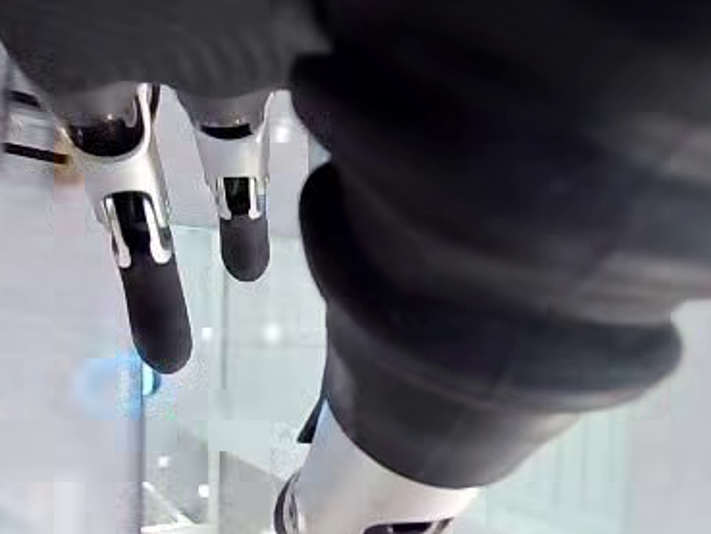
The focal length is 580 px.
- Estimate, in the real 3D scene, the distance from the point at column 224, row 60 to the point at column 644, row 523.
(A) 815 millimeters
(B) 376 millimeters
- A
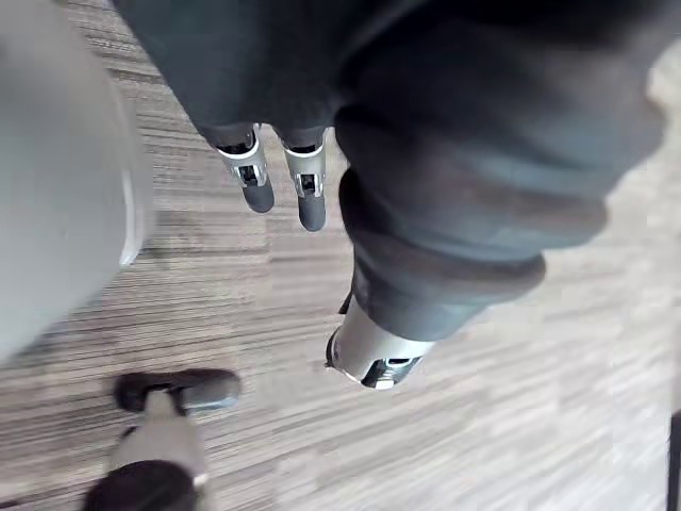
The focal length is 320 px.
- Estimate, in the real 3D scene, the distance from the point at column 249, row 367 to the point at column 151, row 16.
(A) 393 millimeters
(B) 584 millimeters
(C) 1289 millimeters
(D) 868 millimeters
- B
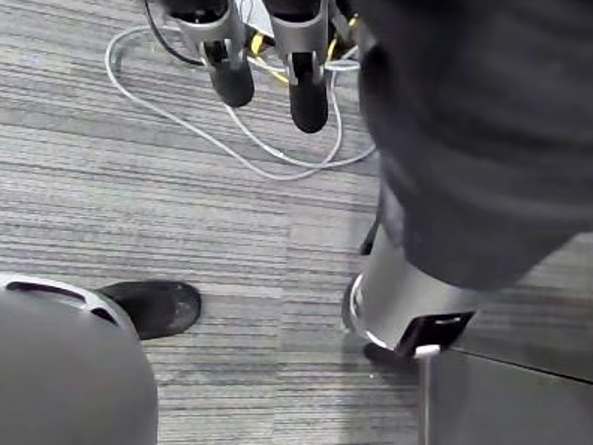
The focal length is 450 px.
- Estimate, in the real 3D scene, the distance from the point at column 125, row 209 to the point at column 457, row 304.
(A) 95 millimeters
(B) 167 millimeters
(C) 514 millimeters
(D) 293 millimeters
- C
